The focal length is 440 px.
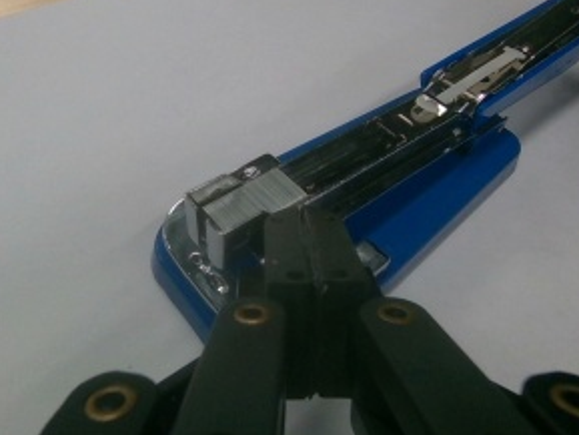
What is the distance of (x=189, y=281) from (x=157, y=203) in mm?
42

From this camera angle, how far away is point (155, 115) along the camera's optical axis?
0.568 ft

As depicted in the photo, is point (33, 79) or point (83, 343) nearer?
point (83, 343)

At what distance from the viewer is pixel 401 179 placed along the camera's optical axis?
0.430 feet

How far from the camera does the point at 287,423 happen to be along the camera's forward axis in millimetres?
107

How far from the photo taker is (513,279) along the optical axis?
0.456 ft

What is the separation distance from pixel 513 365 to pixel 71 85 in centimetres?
19.3

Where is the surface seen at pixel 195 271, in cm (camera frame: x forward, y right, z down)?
(11.2, -2.5, 1.4)

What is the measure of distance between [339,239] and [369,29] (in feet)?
0.586

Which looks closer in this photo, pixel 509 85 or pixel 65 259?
pixel 65 259

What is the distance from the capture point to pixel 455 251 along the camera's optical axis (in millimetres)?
144

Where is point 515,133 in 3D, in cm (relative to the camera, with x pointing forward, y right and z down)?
(18.5, 9.2, -3.4)

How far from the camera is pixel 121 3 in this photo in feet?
0.750

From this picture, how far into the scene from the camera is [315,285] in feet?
0.249

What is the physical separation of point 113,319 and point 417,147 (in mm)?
101

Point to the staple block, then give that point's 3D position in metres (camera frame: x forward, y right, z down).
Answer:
(239,213), at (0.085, -0.010, -0.001)

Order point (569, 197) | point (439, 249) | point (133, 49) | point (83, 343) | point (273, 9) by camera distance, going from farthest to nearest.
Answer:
point (273, 9), point (133, 49), point (569, 197), point (439, 249), point (83, 343)

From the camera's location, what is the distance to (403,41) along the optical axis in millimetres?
225
